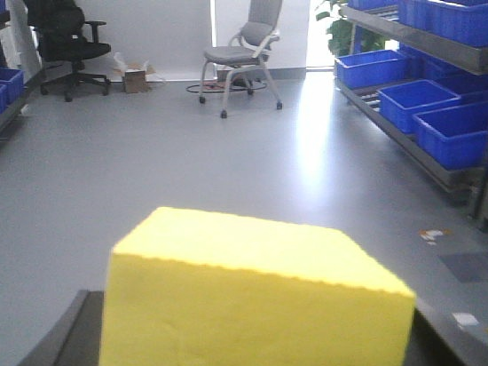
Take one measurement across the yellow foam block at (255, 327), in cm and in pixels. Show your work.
Real size ≈ 5.5 cm
Edges: (103, 313), (407, 341)
Size in pixels = √((407 - 103)² + (341 - 313)²) = 305 px
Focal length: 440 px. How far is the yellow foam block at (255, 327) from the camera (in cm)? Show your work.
Distance from the camera = focal length × real size / size in pixels = 440 × 5.5 / 305 = 7.9 cm
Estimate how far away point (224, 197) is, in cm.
236.3
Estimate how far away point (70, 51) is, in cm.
376.7
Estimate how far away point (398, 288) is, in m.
0.081
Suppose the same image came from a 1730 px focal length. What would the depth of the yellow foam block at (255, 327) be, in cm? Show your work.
Distance from the camera = focal length × real size / size in pixels = 1730 × 5.5 / 305 = 31.2 cm
